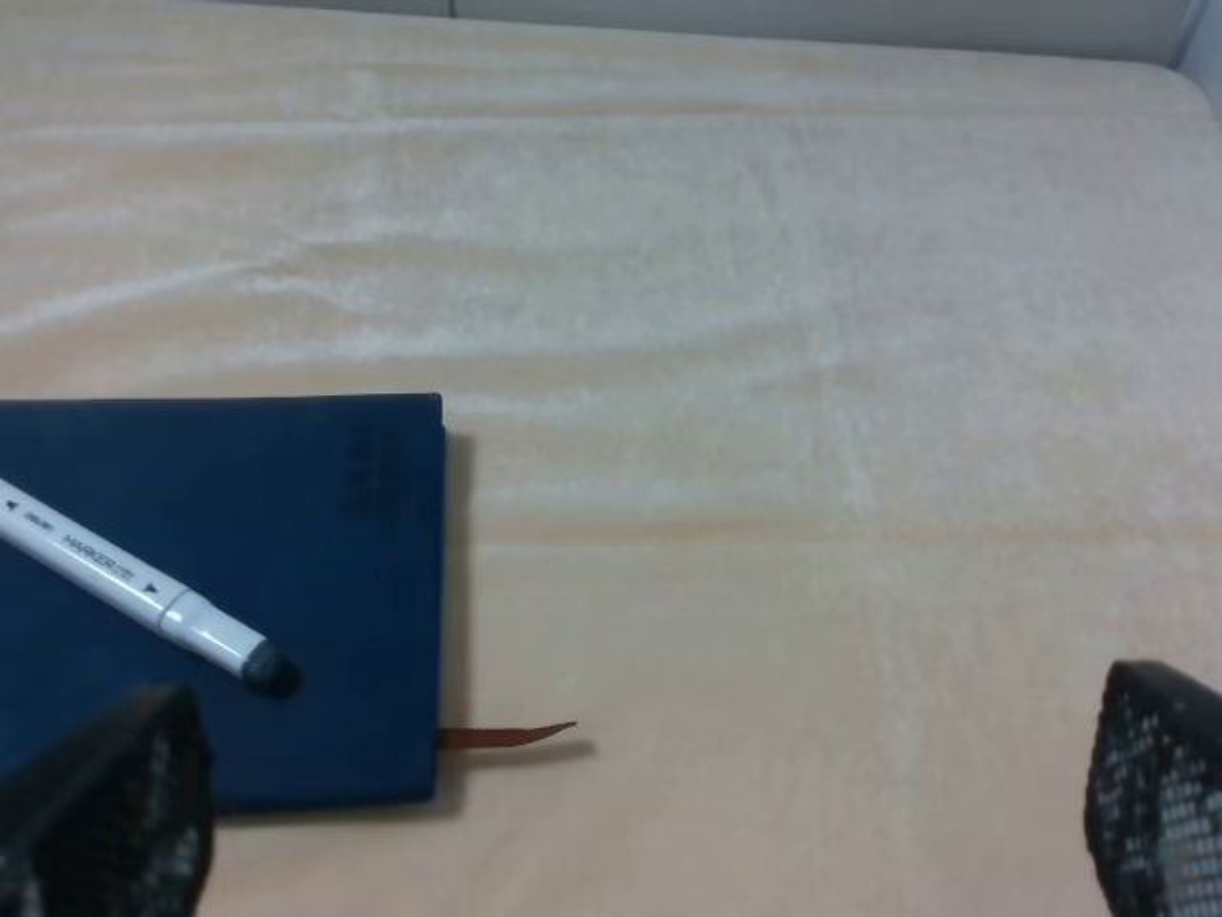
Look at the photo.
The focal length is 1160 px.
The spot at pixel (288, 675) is 16 mm above the tabletop.
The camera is 353 mm above the tabletop.
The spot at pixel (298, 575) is 16 mm above the tabletop.
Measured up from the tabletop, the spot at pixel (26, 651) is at 15 mm.
